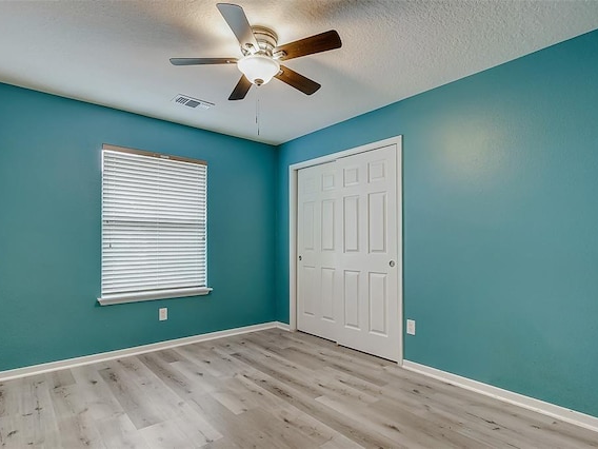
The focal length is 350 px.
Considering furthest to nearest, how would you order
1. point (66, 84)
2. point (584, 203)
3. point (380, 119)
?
point (380, 119) → point (66, 84) → point (584, 203)

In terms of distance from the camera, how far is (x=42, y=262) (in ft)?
9.78

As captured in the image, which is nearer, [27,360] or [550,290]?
[550,290]

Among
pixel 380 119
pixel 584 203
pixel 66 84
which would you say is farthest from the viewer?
pixel 380 119

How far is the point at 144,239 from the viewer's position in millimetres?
3581

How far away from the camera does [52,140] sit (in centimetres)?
304

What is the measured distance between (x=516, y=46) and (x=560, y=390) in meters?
2.28

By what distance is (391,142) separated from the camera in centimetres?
337

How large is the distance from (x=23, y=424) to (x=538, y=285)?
347cm

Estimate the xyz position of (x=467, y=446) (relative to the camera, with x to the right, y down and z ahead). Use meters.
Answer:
(0.94, 1.23, 1.98)

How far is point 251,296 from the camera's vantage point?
4391 millimetres

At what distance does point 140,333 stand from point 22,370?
3.15ft

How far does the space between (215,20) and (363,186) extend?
2.12m

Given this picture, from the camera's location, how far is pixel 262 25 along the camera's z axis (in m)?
2.09

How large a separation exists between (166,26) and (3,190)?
2001mm

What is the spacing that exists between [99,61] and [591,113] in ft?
10.9

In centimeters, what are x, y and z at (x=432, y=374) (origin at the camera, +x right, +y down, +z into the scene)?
(112, 126, 299)

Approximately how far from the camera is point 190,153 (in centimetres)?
392

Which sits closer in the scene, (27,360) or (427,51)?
(427,51)

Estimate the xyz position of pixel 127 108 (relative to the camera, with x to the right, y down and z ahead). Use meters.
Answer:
(-1.68, -1.14, 3.40)

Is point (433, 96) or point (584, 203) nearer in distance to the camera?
point (584, 203)

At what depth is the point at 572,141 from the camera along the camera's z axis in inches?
91.7

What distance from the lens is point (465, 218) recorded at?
2.86 meters
